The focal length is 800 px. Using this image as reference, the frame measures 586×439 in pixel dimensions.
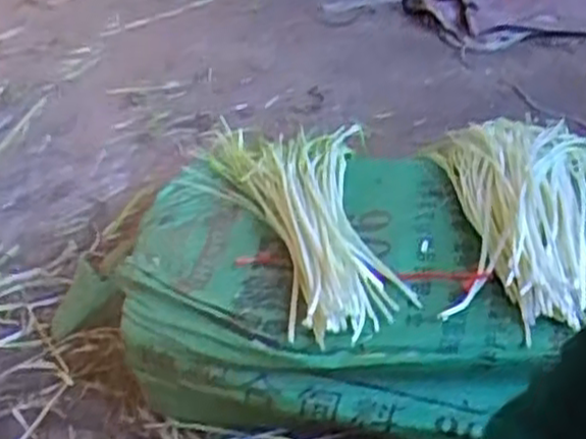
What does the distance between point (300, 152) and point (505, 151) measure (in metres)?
0.261

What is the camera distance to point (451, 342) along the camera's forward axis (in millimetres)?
783

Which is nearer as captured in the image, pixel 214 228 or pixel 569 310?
pixel 569 310

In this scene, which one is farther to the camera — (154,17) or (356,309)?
(154,17)

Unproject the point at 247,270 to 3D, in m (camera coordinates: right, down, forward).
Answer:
(-0.050, 0.056, 0.879)

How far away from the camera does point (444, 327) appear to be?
797mm

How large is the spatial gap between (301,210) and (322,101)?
73.5 centimetres

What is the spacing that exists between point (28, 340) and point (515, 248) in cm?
60.6

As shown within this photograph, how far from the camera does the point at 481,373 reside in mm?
770

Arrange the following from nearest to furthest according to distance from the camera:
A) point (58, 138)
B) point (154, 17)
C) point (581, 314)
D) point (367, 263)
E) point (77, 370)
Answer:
point (581, 314) → point (367, 263) → point (77, 370) → point (58, 138) → point (154, 17)

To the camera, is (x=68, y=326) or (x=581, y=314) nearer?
(x=581, y=314)

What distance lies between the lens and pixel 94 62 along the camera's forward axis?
163.9 cm

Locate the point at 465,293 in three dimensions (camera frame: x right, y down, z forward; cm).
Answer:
(17.8, 7.7, 82.0)

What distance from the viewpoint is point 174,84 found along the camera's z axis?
1.587m

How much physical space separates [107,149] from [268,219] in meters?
0.591

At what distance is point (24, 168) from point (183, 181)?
1.493ft

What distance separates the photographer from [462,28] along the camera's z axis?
69.24 inches

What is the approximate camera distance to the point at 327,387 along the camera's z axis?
792 millimetres

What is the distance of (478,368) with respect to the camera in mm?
768

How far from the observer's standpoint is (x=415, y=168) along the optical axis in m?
1.013

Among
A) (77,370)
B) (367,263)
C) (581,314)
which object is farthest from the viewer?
(77,370)

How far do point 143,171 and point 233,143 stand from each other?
26.0 cm

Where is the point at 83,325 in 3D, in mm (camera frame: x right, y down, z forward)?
(-266, 134, 1020)
